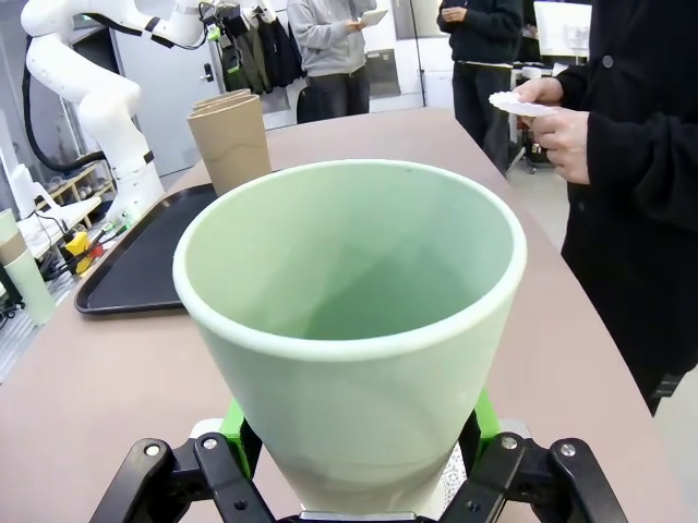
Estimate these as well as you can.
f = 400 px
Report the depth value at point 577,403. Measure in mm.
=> 215 millimetres from the camera.
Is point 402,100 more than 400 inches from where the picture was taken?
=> No
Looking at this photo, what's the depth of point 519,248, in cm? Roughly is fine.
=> It's 8 centimetres away.
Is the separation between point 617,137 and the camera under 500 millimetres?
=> Yes
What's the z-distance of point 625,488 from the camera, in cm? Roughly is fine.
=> Around 16 centimetres.
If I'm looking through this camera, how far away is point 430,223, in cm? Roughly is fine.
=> Its depth is about 12 centimetres.
